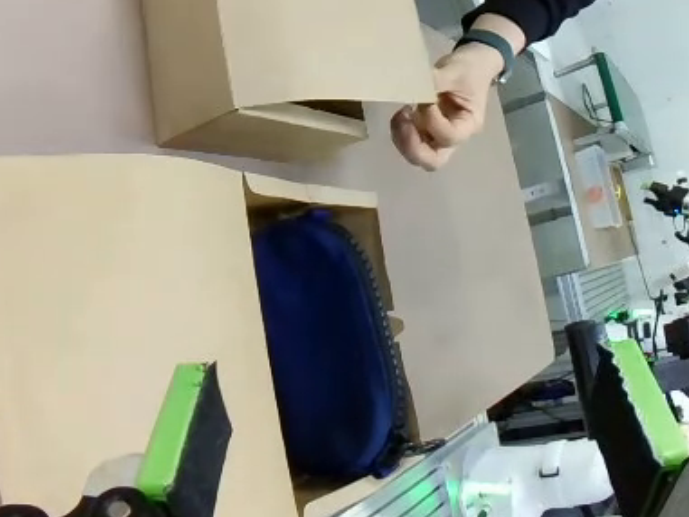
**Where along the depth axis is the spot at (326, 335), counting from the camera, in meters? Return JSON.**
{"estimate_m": 0.515}

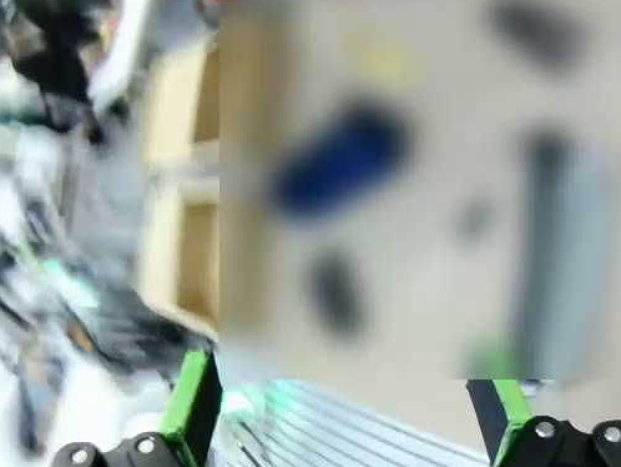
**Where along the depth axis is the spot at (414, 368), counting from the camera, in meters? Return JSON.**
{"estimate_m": 0.518}

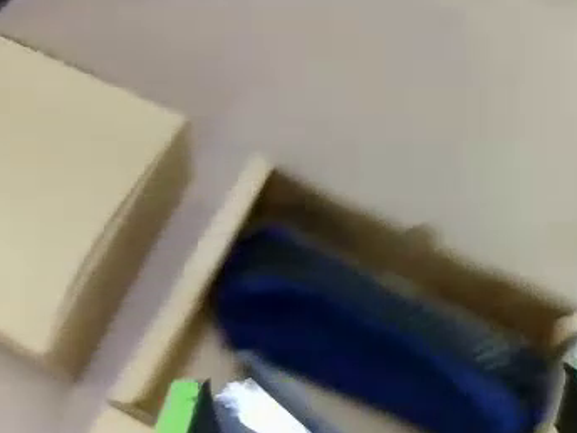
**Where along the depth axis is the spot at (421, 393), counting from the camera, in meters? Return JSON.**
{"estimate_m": 0.357}

